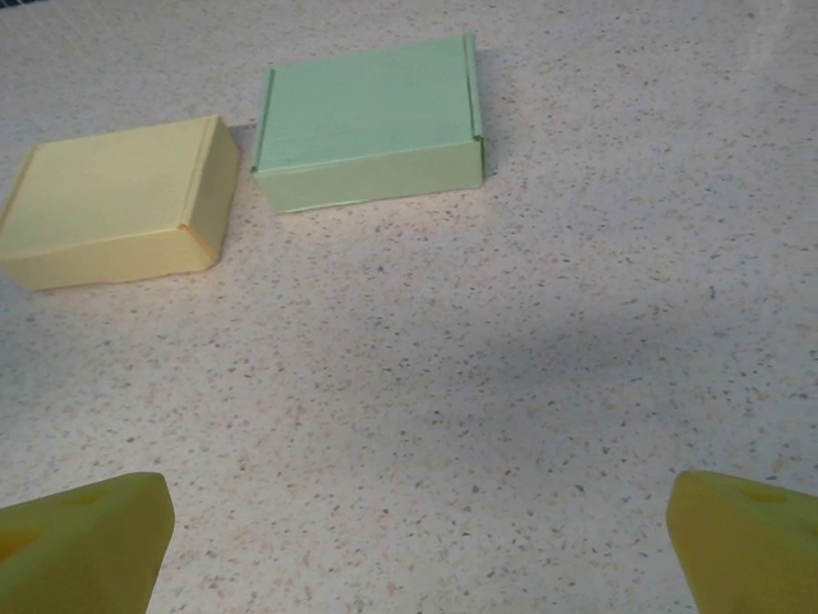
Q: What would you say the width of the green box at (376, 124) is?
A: 0.148 m
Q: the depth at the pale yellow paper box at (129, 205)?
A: 0.326 m
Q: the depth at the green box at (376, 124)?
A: 0.321 m
